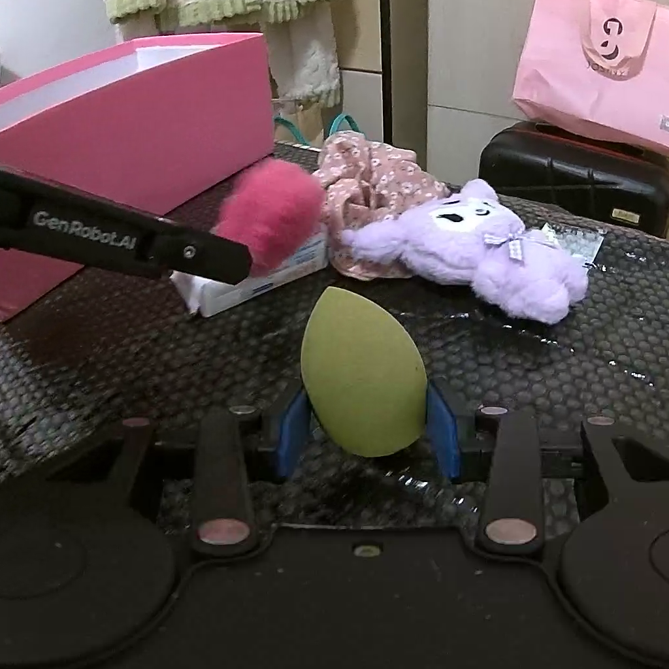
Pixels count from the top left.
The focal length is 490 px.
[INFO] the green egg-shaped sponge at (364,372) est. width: 3.3 cm
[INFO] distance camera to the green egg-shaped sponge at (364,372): 13.3 cm
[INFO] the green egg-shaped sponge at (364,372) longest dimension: 5.1 cm
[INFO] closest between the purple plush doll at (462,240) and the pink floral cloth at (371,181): The purple plush doll
